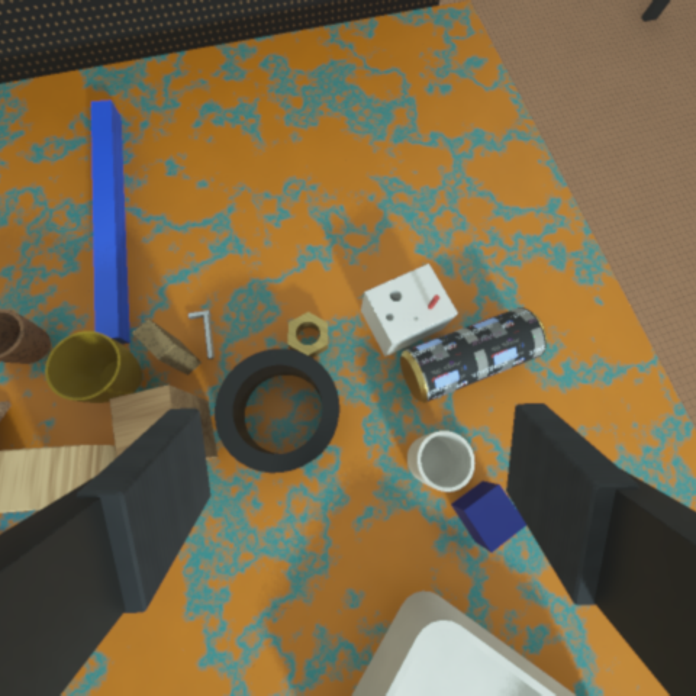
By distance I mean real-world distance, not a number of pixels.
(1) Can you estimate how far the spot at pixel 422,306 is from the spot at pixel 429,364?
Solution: 56 mm
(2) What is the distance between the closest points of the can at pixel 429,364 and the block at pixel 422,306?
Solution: 7 mm
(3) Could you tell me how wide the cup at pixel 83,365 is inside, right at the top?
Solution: 54 mm
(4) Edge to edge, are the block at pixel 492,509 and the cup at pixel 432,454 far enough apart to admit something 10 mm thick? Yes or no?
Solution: yes
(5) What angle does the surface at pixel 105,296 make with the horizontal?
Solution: 0 degrees
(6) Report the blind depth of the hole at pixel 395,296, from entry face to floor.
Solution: 18 mm
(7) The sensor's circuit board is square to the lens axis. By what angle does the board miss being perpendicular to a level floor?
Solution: 75 degrees
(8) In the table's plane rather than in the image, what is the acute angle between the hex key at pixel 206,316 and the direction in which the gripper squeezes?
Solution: 80 degrees
